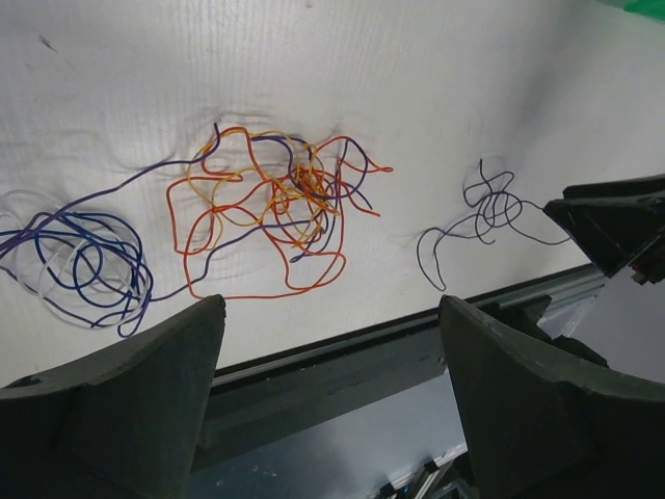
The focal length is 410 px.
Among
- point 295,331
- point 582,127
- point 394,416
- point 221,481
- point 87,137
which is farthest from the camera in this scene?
point 394,416

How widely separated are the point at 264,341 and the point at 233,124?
0.215 metres

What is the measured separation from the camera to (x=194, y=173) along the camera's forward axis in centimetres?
25.6

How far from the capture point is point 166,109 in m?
0.227

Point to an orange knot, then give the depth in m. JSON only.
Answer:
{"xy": [273, 204], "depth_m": 0.299}

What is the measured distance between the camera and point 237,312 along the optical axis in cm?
35.0

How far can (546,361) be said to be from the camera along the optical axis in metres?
0.085

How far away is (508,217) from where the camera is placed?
478mm

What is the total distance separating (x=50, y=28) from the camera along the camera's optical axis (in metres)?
0.183

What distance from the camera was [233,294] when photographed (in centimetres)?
33.4

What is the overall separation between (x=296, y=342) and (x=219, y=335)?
0.925 ft

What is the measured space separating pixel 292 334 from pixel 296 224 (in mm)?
130

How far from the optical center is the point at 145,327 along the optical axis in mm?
310

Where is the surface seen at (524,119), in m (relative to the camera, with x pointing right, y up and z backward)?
(0.180, 0.130, -0.385)

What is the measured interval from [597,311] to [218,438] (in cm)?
77.4

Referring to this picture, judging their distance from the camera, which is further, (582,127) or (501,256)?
(501,256)

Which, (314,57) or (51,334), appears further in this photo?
(51,334)

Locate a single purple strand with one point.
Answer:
(486, 212)

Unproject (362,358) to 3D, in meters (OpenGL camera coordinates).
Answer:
(0.033, -0.124, -0.497)
